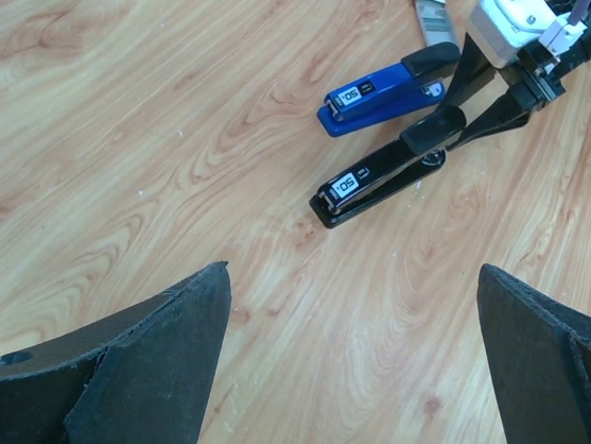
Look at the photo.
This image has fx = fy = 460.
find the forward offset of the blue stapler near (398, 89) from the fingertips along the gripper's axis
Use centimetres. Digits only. 28.8
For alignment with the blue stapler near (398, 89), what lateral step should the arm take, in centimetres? 3.8 right
